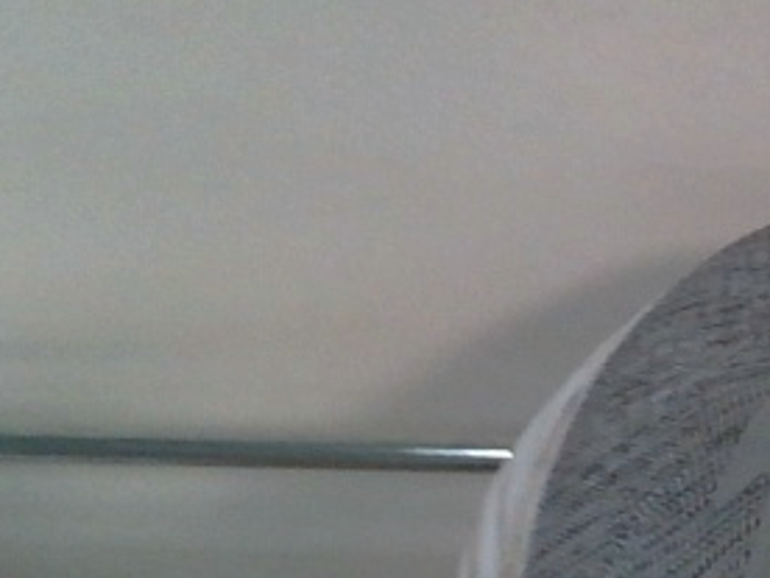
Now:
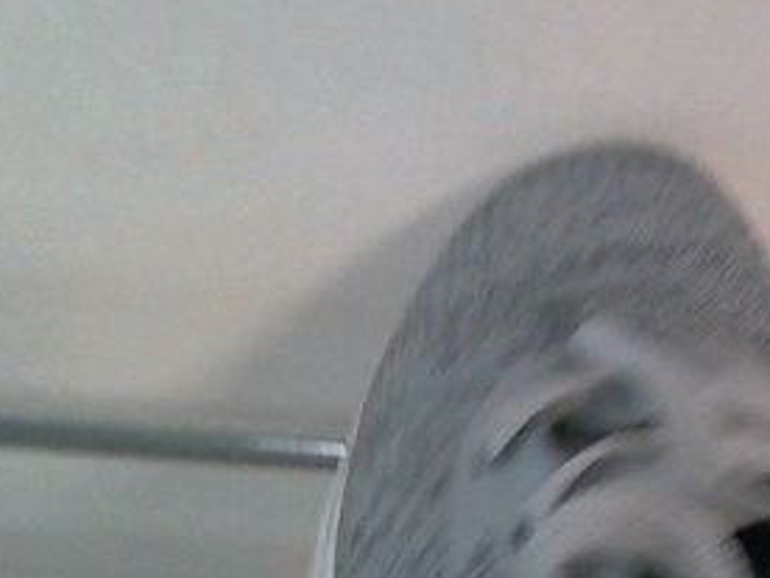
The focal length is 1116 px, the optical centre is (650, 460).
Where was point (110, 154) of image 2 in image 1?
[297, 207]
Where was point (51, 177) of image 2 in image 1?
[249, 230]
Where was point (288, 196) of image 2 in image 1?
[444, 233]
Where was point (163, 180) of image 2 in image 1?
[340, 226]
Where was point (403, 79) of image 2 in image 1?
[538, 126]
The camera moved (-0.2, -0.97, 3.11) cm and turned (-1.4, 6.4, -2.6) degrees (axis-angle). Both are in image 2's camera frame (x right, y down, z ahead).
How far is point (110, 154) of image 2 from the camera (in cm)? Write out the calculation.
Same point in image 1: (297, 207)
Lens distortion: small
With the camera's turn undone = (297, 207) rotated by (1.4, -6.4, 2.6) degrees = (165, 147)
Shift in x = 165 - 110 = 55 px
Pixels from centre = 165 - 650 = -485 px
Depth = (focal length * move right - pixels from centre * move ahead) / shift = (1116 * (-0.2) - (-485) * 3.11) / 55 = (-223.2 - (-1508.35)) / 55 = 1285.15 / 55 = 23.4 cm
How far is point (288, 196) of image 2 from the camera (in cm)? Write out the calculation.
Same point in image 1: (444, 233)
Lens distortion: small
With the camera's turn undone = (444, 233) rotated by (1.4, -6.4, 2.6) degrees = (322, 186)
Shift in x = 322 - 288 = 34 px
Pixels from centre = 322 - 650 = -328 px
Depth = (focal length * move right - pixels from centre * move ahead) / shift = (1116 * (-0.2) - (-328) * 3.11) / 34 = (-223.2 - (-1020.08)) / 34 = 796.88 / 34 = 23.4 cm
